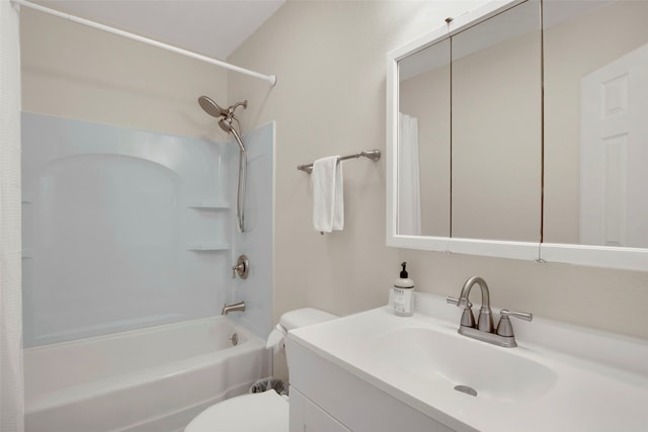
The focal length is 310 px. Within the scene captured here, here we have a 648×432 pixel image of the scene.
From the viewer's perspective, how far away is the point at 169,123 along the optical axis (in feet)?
7.50

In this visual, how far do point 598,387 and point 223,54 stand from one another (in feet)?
9.20

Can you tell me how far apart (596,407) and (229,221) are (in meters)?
2.33

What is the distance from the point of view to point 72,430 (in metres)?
1.34

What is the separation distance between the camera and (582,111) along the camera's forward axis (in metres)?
0.74

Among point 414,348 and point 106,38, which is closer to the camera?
point 414,348

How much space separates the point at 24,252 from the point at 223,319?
1263 mm

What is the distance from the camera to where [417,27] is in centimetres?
113

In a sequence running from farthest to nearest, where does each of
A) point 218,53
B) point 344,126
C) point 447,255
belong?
point 218,53 > point 344,126 > point 447,255

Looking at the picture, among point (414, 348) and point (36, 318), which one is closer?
point (414, 348)

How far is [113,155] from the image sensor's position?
2.07m

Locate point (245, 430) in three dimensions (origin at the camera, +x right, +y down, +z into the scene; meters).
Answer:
(-0.30, 0.81, 1.19)

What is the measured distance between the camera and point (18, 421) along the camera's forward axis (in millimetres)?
1104

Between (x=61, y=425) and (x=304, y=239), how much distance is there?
1312 mm

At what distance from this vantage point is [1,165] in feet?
3.45

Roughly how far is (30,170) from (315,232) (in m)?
1.71

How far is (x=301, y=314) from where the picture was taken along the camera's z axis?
1.49 meters

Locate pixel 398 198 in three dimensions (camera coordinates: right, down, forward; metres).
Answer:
(0.27, -0.06, 1.16)

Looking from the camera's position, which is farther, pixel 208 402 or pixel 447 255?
pixel 208 402

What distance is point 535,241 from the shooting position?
0.81m

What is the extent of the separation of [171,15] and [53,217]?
1.44 metres

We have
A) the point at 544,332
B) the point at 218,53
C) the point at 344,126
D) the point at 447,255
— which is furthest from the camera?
the point at 218,53

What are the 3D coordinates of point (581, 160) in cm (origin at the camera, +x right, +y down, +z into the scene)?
(61, -13, 75)
